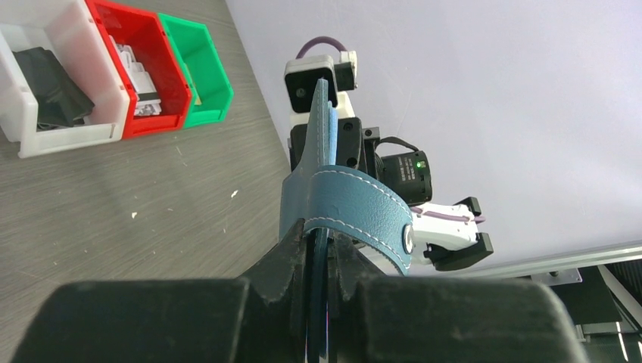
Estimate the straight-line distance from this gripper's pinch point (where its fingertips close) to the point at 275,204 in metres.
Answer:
0.674

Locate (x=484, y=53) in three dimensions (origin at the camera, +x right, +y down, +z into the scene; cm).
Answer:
(37.7, -30.0, 74.5)

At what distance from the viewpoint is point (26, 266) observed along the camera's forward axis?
34.6 cm

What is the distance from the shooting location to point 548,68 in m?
0.716

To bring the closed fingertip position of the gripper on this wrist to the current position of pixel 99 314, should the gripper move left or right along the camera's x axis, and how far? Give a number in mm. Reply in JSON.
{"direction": "left", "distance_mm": 19}

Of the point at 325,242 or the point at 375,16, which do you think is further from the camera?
the point at 375,16

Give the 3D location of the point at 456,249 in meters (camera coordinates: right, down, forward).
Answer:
(0.216, 0.105, 0.518)

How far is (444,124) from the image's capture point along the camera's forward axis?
31.97 inches

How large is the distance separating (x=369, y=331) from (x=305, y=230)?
0.289 feet

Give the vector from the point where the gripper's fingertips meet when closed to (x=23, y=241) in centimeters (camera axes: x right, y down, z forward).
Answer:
(-31.8, 4.5, 20.0)

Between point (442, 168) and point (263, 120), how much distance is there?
48.5 centimetres

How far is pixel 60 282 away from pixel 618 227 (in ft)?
3.488

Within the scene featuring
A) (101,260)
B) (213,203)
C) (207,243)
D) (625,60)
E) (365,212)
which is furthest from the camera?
(625,60)

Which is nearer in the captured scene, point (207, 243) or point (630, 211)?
point (207, 243)

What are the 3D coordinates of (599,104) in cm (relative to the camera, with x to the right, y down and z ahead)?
(60.6, -17.2, 70.4)

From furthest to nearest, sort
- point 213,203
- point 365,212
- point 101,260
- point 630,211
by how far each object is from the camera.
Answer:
point 630,211
point 213,203
point 101,260
point 365,212

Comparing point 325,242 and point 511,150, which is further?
point 511,150

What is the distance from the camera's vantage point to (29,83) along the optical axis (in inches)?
14.70

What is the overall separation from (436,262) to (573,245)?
0.483 m

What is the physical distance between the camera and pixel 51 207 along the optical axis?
38.1cm

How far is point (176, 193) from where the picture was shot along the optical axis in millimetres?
552

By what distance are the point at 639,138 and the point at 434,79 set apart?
1.471 feet

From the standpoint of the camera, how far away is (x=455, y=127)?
80.6 cm

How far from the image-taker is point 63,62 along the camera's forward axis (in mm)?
433

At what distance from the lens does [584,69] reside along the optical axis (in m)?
0.696

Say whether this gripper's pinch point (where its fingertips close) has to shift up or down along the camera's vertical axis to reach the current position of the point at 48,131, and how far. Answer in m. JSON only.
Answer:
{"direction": "up", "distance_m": 0.075}

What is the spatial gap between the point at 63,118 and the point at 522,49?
85.7 cm
